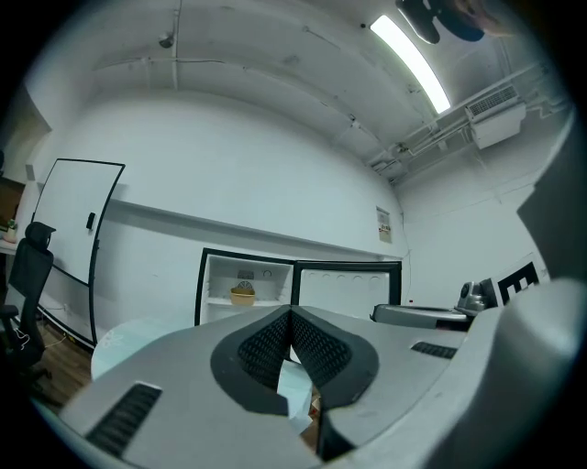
### So how far is the surface at x=312, y=161 from the surface at x=251, y=153? Roughly is fine. Tell me briefly.
About 0.7 metres apart.

### how far is it the surface at x=323, y=243 to the surface at x=396, y=147
Roughly is fine. Tell me briefly.
Around 2.0 metres, point to point.

### From this vantage point, how far off is the surface at x=267, y=200? Roughly is fine. Tell me briefly.
The depth is 1.1 metres.

### How far does the camera sit from the surface at x=323, y=243? Roughly is fine. Tell me briefly.
Roughly 1.3 metres from the viewpoint.

